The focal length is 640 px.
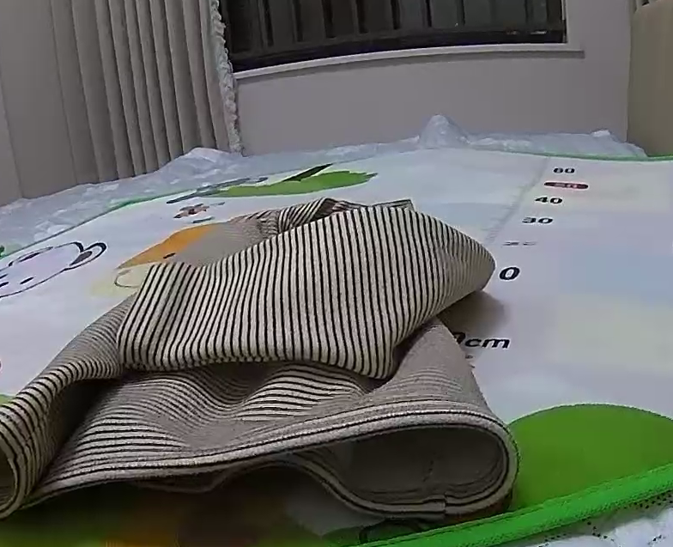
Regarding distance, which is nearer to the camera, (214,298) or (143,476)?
(143,476)

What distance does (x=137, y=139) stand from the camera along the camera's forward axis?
250.6 cm

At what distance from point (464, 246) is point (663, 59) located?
97.7cm

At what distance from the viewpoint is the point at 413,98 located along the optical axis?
2352 mm

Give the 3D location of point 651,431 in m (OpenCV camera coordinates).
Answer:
(0.142, 0.067, 0.258)

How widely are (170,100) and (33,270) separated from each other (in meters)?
1.820

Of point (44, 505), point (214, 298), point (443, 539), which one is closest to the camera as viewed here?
point (443, 539)

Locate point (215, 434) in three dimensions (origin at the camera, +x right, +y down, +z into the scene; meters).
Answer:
(-0.051, 0.065, 0.257)

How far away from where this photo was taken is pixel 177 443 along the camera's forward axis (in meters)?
0.245

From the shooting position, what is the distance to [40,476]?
0.242m

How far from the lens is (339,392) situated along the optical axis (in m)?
0.290

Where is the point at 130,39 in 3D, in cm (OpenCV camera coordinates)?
(-83.5, -97.7, 239.6)

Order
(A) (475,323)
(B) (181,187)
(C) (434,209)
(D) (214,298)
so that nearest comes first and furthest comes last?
(D) (214,298)
(A) (475,323)
(C) (434,209)
(B) (181,187)

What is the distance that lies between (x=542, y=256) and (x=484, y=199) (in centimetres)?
25.6

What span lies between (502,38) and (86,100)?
167.5 cm

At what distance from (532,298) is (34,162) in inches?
90.71

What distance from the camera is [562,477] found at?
23.8 centimetres

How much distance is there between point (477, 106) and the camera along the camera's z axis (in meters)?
2.302

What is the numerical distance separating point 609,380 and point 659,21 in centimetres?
110.0

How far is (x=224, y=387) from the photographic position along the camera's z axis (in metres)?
0.306

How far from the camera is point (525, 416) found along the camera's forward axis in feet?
0.950

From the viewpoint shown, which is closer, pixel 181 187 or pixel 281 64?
pixel 181 187
